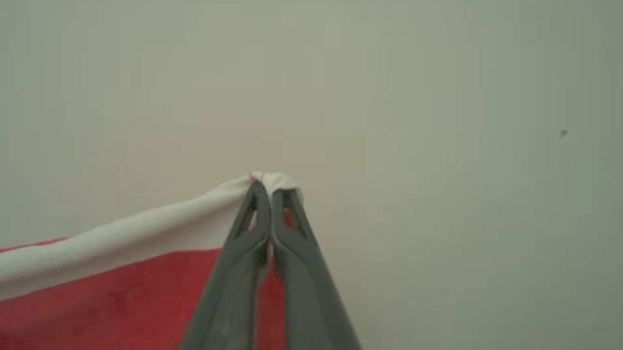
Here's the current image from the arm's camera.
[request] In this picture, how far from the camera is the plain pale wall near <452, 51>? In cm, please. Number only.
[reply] 29.2
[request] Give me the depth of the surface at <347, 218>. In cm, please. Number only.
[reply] 31.3
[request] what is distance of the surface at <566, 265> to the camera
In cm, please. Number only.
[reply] 31.7
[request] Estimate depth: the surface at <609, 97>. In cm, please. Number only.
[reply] 29.1
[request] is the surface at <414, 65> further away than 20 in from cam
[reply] no
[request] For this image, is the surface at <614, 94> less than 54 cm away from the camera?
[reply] yes
